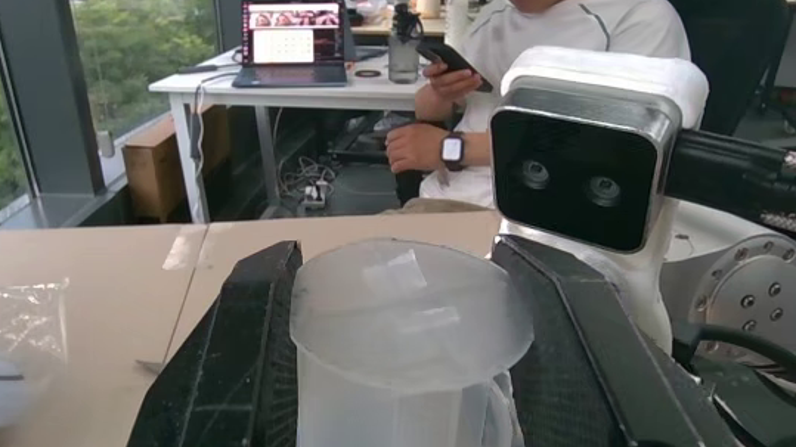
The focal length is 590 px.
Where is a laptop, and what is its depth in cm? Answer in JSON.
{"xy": [293, 34], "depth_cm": 147.6}
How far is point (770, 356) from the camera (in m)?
0.209
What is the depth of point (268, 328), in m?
0.073
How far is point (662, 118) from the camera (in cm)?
12.4
